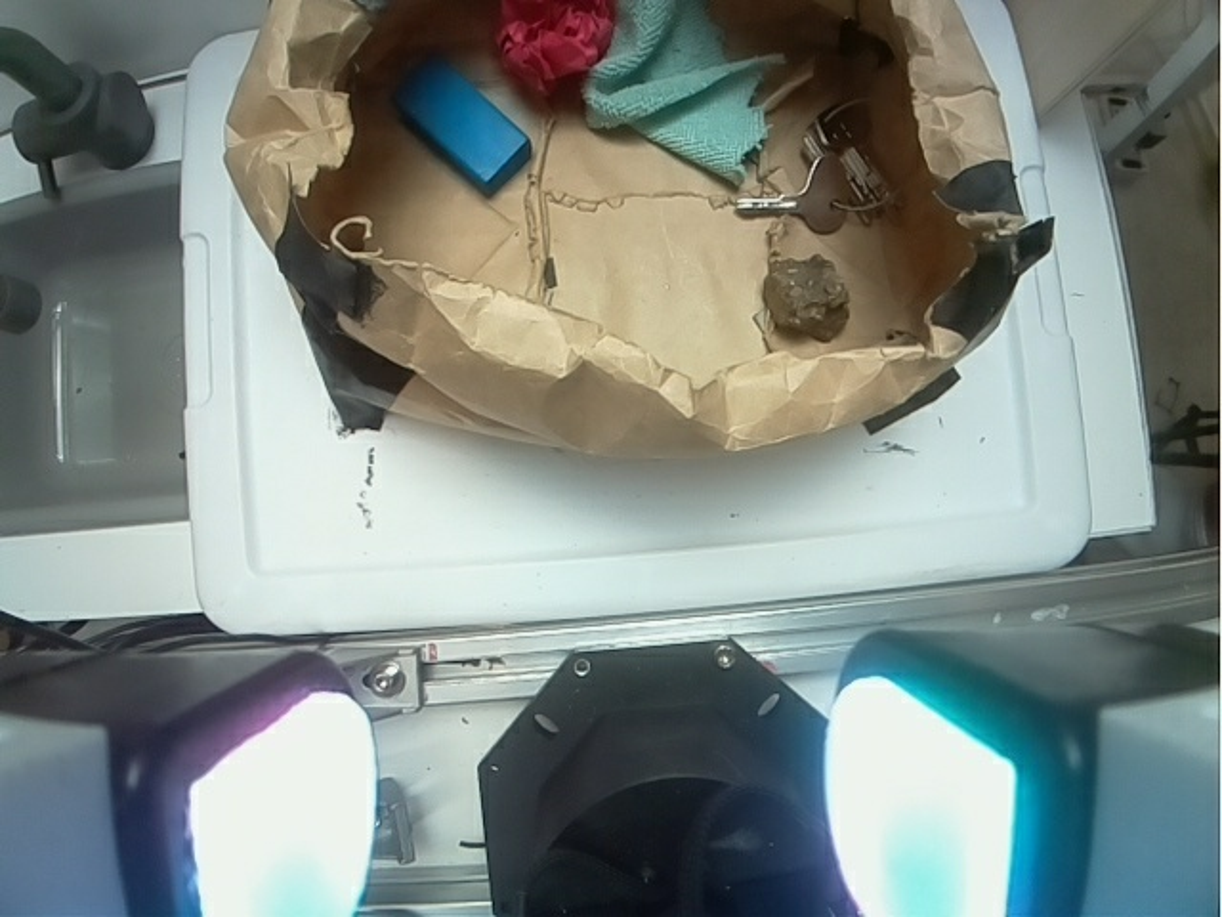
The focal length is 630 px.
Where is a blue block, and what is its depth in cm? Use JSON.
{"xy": [464, 123], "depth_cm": 28.1}
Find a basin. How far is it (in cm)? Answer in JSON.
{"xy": [96, 363], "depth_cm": 30.5}
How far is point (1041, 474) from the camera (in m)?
0.288
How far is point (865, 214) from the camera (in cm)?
28.5
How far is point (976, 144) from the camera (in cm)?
18.9
